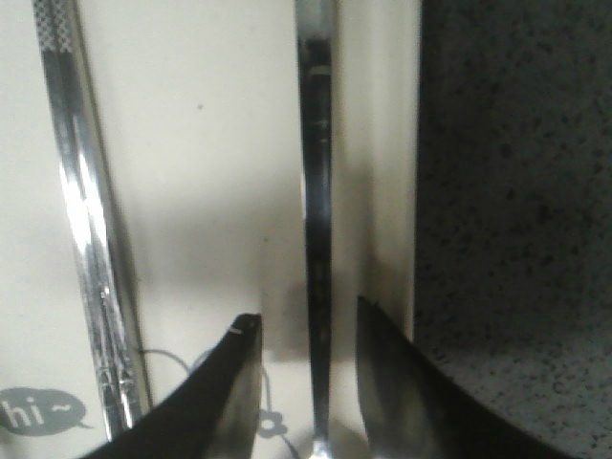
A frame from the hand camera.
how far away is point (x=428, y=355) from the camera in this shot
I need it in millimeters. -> 137 millimeters
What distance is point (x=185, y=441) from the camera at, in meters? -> 0.065 meters
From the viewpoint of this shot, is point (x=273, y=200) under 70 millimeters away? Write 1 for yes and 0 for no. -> 0
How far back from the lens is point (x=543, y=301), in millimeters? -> 130 millimeters
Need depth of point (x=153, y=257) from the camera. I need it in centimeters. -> 12.9 centimeters
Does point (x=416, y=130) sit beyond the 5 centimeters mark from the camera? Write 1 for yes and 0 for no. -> 1
